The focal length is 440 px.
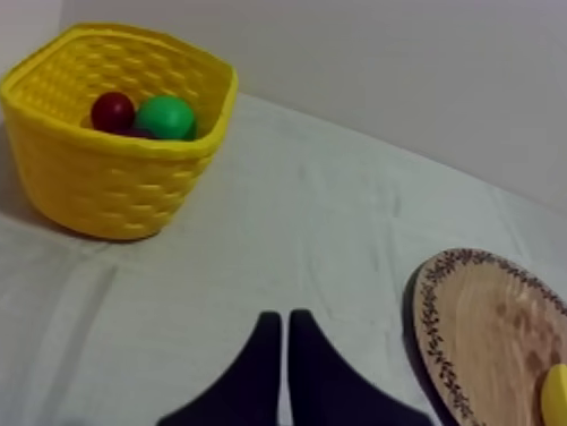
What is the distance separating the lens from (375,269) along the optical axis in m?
0.43

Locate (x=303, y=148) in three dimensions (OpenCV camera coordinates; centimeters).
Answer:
(2.7, -8.5, 57.9)

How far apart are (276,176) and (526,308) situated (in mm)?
340

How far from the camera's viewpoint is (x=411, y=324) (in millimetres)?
385

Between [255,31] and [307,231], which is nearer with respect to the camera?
[307,231]

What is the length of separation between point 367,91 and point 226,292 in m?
0.42

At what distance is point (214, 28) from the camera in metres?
0.61

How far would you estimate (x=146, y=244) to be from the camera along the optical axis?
1.207ft

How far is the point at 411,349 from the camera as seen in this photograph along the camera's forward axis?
36.2 centimetres

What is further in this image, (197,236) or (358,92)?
(358,92)

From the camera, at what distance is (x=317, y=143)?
60.4cm

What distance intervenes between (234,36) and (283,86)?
10.7 cm

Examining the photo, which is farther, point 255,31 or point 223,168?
point 255,31

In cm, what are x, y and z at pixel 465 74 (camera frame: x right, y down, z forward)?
(28.4, -21.6, 61.5)

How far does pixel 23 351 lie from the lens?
25.0cm

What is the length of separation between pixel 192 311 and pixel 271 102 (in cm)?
41.6

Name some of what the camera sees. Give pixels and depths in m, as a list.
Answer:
- small red fruit [113, 112]: 0.405 m

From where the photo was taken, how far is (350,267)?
0.42 m
